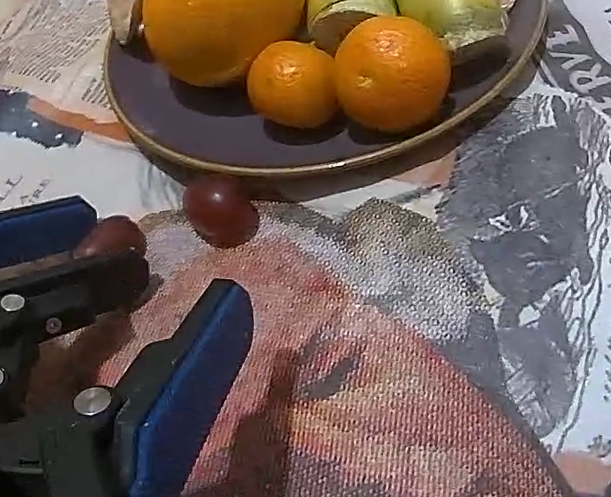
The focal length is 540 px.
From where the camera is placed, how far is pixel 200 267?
17.4 cm

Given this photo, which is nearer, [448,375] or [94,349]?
[448,375]

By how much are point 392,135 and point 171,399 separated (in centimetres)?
11.7

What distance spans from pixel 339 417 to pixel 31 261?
0.392ft

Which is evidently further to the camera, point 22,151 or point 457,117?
point 22,151

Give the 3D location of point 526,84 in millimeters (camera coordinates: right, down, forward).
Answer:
(79, -58, 178)

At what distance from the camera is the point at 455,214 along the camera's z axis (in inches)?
6.30

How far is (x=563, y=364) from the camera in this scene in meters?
0.131

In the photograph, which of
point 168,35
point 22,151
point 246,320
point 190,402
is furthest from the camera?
point 22,151

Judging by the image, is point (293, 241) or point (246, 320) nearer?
point (246, 320)

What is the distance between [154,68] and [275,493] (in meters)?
0.177

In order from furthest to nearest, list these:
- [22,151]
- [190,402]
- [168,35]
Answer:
1. [22,151]
2. [168,35]
3. [190,402]

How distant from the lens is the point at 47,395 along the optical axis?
0.156 m

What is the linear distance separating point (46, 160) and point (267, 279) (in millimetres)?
125

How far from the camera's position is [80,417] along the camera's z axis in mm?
81

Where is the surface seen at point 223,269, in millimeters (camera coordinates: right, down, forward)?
(-26, 7, 172)

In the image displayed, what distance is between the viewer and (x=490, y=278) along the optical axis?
0.148m

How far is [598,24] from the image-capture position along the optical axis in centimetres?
18.4

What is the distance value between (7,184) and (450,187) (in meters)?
0.187

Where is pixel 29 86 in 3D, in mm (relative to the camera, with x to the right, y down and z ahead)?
(-140, -70, 237)

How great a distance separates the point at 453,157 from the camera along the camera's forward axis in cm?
17.0

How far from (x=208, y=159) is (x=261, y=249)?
0.037m

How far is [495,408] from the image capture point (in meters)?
0.130
